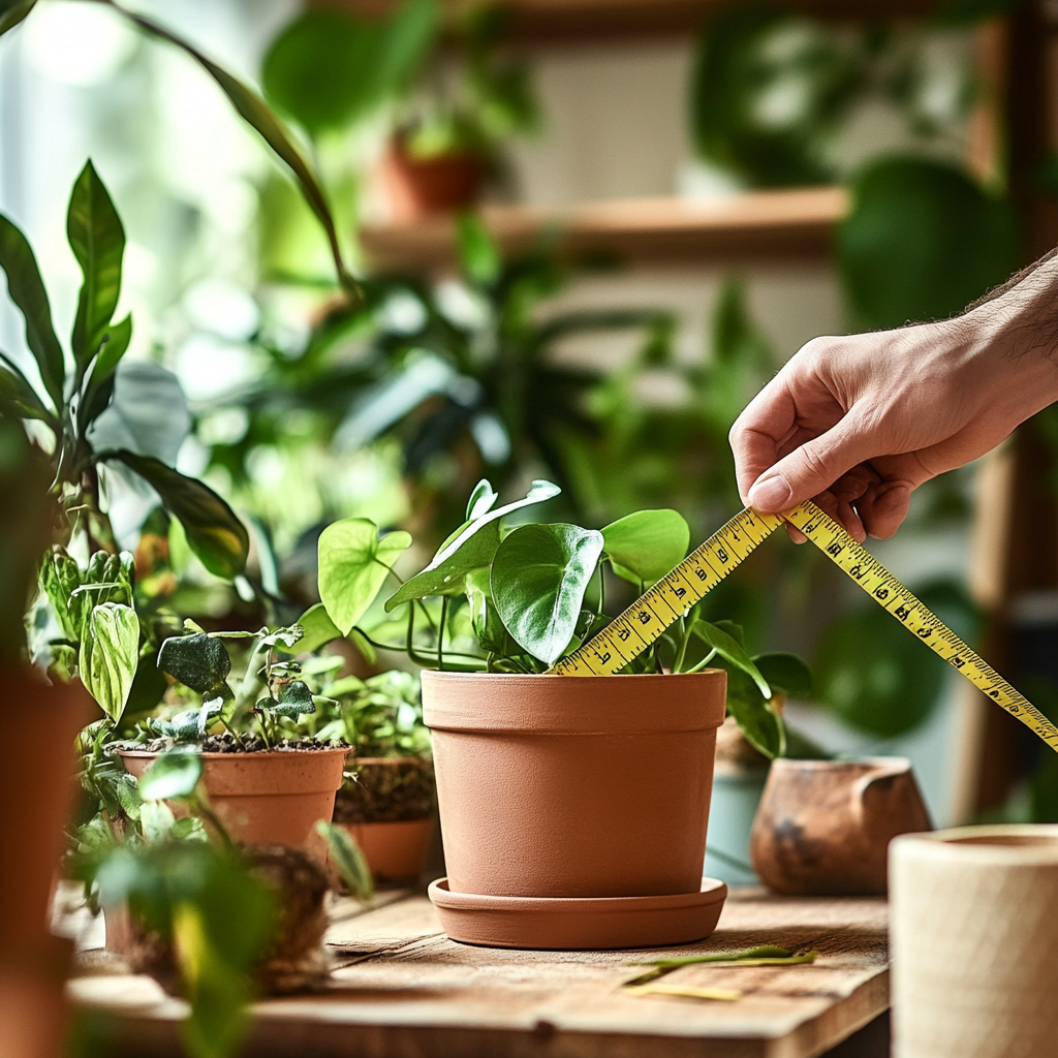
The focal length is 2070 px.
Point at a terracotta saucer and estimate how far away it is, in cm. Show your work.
Pixel: (580, 919)
Endpoints: (440, 919), (717, 919)
Size in pixels = 717 - 440 = 277 px
Physical size ≈ 13.3 cm
Distance from the camera = focal length * physical size / size in pixels = 2070 * 13.3 / 277 = 99.4 cm
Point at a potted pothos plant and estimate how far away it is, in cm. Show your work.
Pixel: (545, 728)
Endpoints: (361, 522), (713, 922)
Size in pixels = sqrt((713 - 361)^2 + (922 - 522)^2) = 533 px
Physical size ≈ 25.7 cm
Distance from the camera = focal length * physical size / size in pixels = 2070 * 25.7 / 533 = 99.8 cm
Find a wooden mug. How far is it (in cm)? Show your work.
Pixel: (833, 825)
Endpoints: (752, 861), (918, 786)
Size in pixels = sqrt((918 - 752)^2 + (861 - 786)^2) = 182 px
Physical size ≈ 10.4 cm
Distance from the camera = focal length * physical size / size in pixels = 2070 * 10.4 / 182 = 118.3 cm
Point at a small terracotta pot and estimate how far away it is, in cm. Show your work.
Pixel: (572, 780)
Endpoints: (437, 780), (710, 782)
Size in pixels = sqrt((710 - 437)^2 + (782 - 780)^2) = 273 px
Physical size ≈ 13.1 cm
Distance from the camera = focal length * physical size / size in pixels = 2070 * 13.1 / 273 = 99.3 cm
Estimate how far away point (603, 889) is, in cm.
99.5
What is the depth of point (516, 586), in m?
0.985
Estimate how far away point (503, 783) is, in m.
0.996
